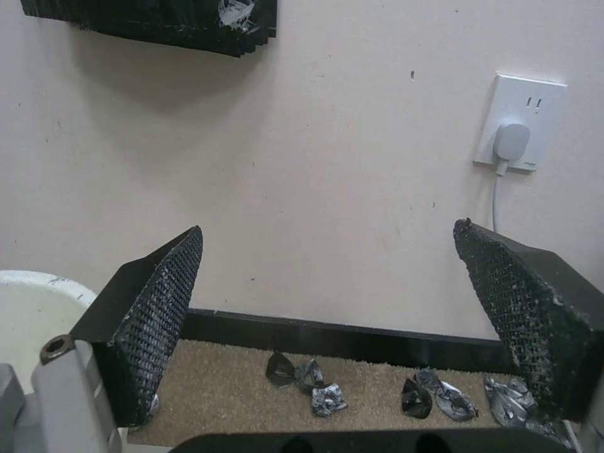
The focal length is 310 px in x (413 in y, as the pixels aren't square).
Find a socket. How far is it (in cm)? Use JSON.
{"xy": [521, 119], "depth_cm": 40.6}
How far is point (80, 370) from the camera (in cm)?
6.9
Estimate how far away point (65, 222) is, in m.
0.501
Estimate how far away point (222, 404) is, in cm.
49.8
